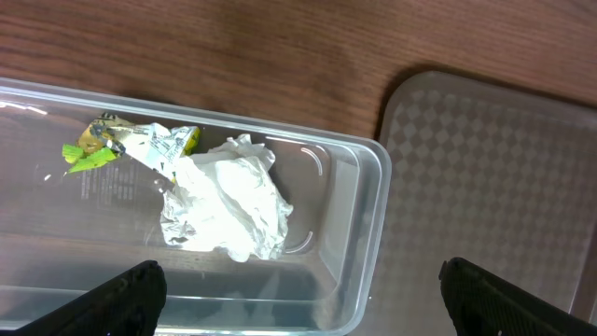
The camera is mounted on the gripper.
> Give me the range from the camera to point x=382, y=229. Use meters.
Around 0.300 m.
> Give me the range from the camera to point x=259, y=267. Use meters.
Around 0.286 m.
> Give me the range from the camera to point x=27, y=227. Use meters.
Around 0.248 m.
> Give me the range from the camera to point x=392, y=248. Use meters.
Around 0.305 m.
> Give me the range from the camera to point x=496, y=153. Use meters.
Around 0.311 m.
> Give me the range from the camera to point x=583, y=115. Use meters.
Around 0.323 m.
